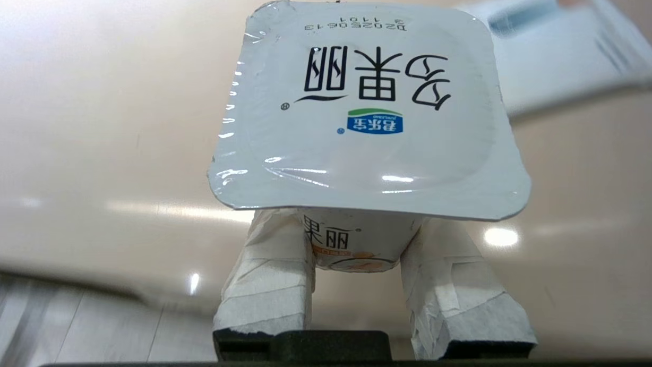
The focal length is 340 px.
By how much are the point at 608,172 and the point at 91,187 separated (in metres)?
0.323

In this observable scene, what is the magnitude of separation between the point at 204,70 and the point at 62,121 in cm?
12.5

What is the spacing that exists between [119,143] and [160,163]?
0.045 meters

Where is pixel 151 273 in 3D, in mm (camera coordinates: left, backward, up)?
(105, -206, -54)

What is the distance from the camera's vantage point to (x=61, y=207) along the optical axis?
24.0 centimetres

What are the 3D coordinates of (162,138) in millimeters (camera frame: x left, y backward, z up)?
(119, -251, 33)

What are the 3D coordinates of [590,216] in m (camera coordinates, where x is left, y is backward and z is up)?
(-0.135, -0.176, -0.017)

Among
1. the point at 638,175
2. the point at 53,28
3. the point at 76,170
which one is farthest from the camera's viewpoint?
the point at 53,28

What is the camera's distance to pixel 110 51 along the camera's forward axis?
0.310 metres

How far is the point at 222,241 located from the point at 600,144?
8.73 inches

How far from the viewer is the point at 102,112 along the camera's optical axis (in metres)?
0.276

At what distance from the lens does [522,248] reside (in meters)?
0.175

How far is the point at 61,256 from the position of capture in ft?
0.731

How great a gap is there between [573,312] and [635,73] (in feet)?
0.477

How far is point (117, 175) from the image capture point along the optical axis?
0.801ft

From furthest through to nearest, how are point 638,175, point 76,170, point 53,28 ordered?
point 53,28, point 76,170, point 638,175

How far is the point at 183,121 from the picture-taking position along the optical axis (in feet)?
0.837

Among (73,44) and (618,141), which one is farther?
(73,44)

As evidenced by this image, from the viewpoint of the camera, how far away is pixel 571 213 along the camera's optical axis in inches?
7.02

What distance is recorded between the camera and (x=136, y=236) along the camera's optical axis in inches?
8.63

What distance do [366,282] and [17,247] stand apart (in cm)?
23.8

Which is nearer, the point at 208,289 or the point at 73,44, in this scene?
the point at 208,289

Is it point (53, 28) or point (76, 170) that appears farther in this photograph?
point (53, 28)
